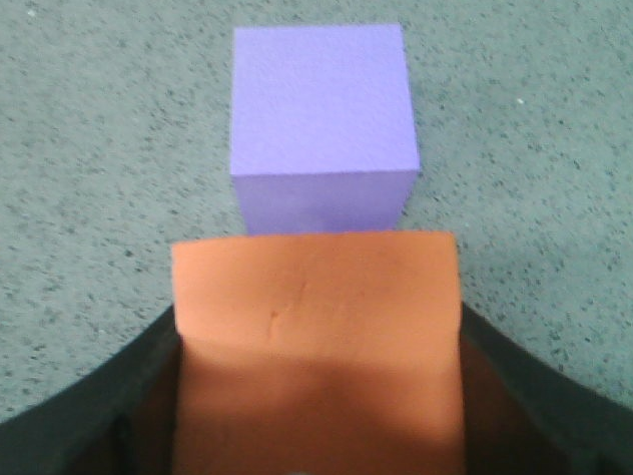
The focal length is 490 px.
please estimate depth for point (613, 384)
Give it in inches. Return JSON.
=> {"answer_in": 7}
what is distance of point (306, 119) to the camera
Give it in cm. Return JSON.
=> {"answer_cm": 16}
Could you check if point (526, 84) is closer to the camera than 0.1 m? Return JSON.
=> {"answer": false}
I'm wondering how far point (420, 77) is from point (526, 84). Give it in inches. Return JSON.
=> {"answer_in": 2}
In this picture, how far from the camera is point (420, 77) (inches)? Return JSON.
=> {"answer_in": 9}
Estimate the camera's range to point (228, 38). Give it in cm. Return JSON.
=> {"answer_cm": 25}
